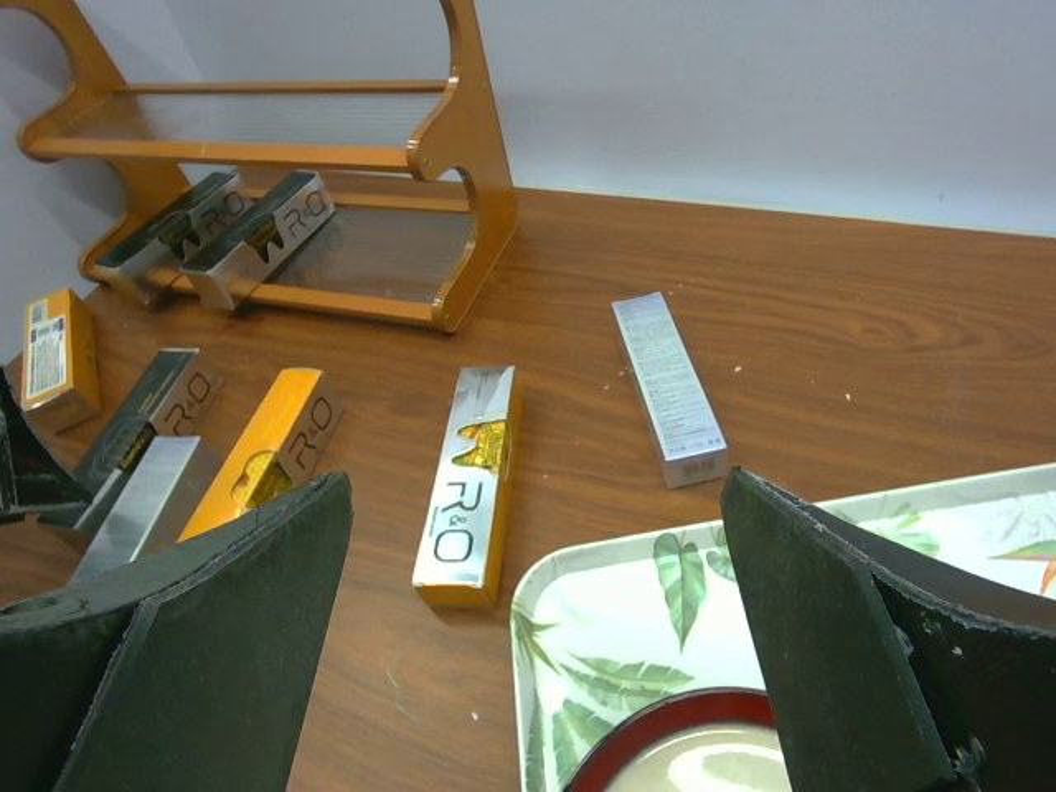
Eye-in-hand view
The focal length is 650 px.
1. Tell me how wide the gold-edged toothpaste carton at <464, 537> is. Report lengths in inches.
2.1 in
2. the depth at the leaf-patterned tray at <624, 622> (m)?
0.410 m
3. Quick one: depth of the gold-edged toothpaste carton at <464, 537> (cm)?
42.8 cm
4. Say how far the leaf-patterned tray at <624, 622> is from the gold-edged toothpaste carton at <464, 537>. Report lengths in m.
0.116 m
